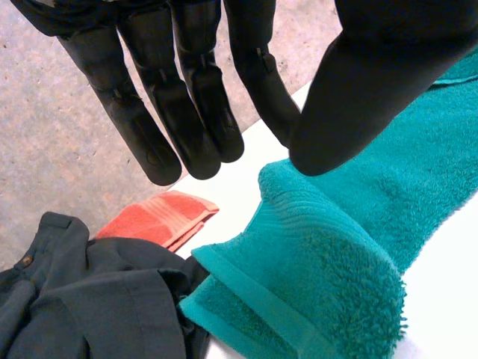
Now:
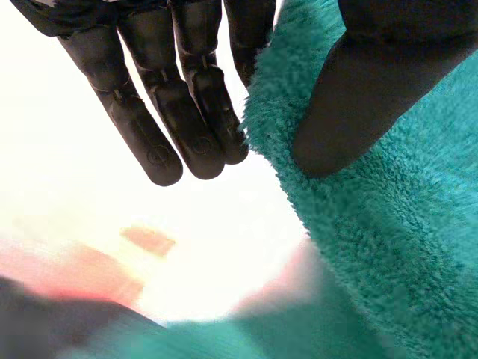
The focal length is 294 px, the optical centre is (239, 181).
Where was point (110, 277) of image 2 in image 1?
[146, 226]
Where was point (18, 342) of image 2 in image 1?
[78, 251]
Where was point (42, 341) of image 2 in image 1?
[94, 252]
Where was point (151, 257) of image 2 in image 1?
[180, 215]
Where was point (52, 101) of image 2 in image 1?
hidden
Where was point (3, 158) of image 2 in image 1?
[81, 130]
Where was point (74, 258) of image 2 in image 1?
[120, 213]
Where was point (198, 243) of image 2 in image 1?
[218, 207]
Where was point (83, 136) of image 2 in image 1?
hidden
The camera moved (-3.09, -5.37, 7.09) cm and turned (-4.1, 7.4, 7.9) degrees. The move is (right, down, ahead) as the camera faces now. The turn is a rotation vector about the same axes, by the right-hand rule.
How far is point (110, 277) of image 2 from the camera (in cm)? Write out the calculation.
In image 1: (146, 226)
Lens distortion: small
Without the rotation = (146, 226) rotated by (4.1, -7.4, -7.9) degrees = (110, 222)
Disparity in y = 222 - 277 = -55 px
Pixels from centre = 222 - 181 = 41 px
Depth = (focal length * move down - pixels from centre * move ahead) / disparity = (294 * (-5.37) - 41 * 7.09) / (-55) = (-1578.78 - 290.69) / (-55) = -1869.47 / (-55) = 34.0 cm
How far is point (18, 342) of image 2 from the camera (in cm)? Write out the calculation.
In image 1: (78, 251)
Lens distortion: small
Without the rotation = (78, 251) rotated by (4.1, -7.4, -7.9) degrees = (39, 259)
Disparity in y = 259 - 342 = -83 px
Pixels from centre = 259 - 181 = 78 px
Depth = (focal length * move down - pixels from centre * move ahead) / disparity = (294 * (-5.37) - 78 * 7.09) / (-83) = (-1578.78 - 553.02) / (-83) = -2131.8 / (-83) = 25.7 cm
